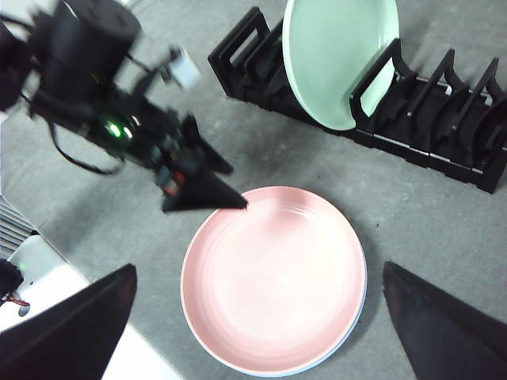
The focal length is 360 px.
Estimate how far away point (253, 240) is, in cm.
42.9
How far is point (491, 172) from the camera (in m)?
0.362
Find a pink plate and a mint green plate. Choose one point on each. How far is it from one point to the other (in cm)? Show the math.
Pink plate: pixel (273, 272), depth ≈ 40.1 cm
Mint green plate: pixel (333, 39), depth ≈ 42.4 cm
Difference in the image plane ≈ 28.1 cm
Depth difference = 42.4 − 40.1 = 2.3 cm
Total distance = √(difference in the image plane² + depth difference²) = √(28.1² + 2.3²) = 28.2 cm
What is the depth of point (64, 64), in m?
0.266
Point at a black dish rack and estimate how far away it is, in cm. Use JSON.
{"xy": [442, 128], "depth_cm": 41.5}
